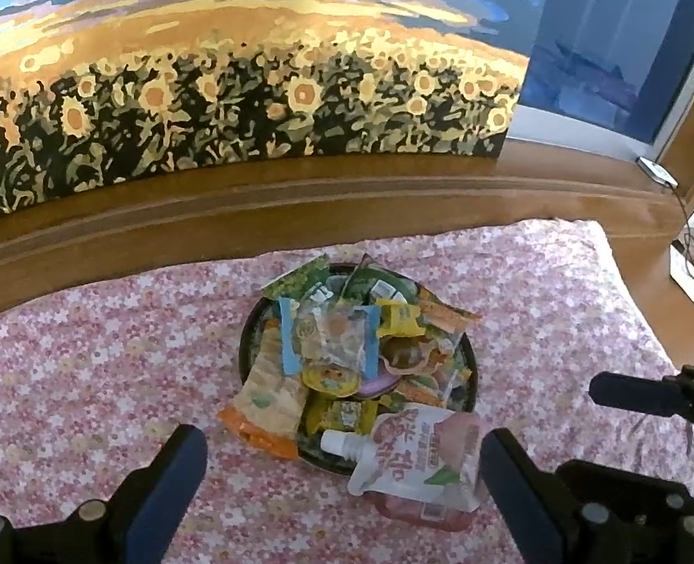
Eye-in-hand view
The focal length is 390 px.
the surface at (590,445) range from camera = 258 millimeters
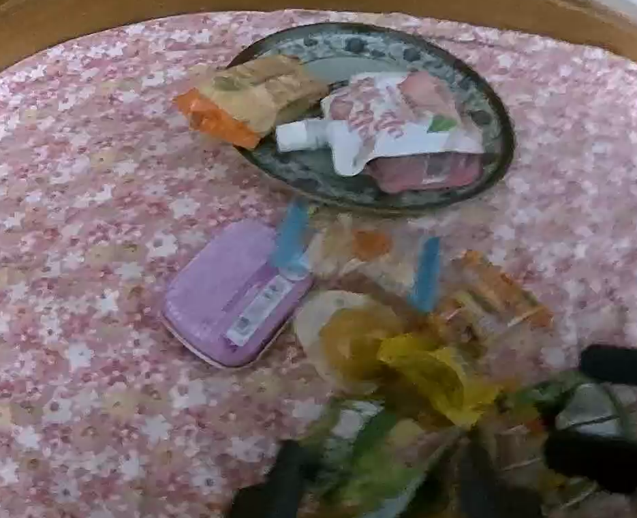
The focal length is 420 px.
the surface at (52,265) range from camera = 175 millimeters
